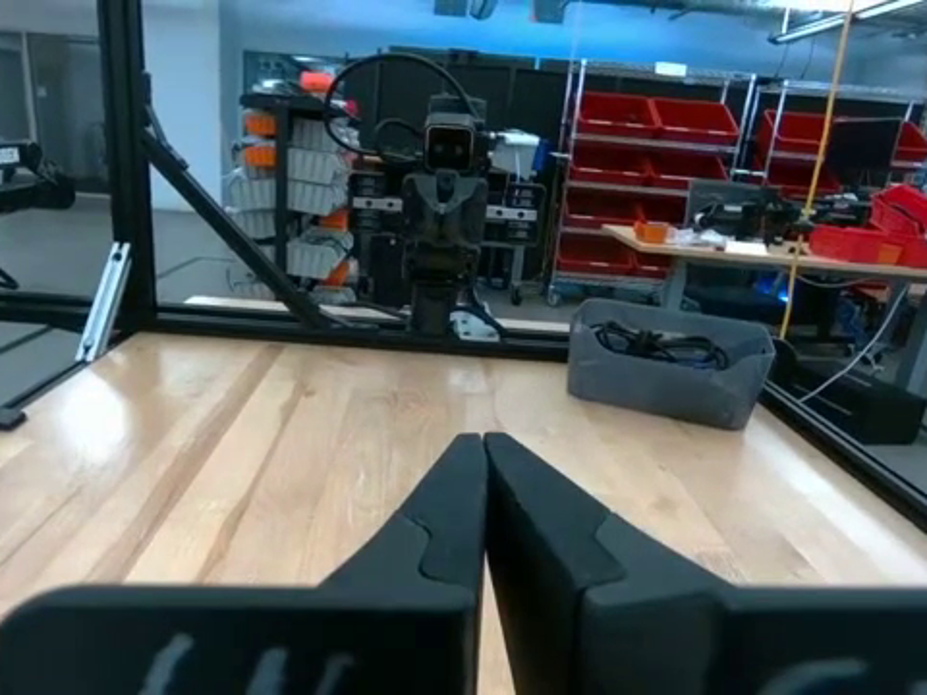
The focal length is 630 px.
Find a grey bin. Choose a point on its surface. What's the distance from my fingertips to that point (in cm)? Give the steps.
Where the fingertips would meet: pixel (479, 456), depth ≈ 10.9 cm
Grey bin: pixel (705, 396), depth ≈ 58.5 cm
Ahead = object depth - fingertip depth = 58.5 - 10.9 = 47.6 cm
Right of the fingertips ≈ 26.0 cm
Down from the fingertips ≈ 2.5 cm
Total distance = √(ahead² + right² + down²) = √(47.6² + 26.0² + 2.5²) = 54.3 cm
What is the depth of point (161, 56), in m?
4.46
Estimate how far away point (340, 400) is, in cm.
59.1
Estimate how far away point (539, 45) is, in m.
4.45
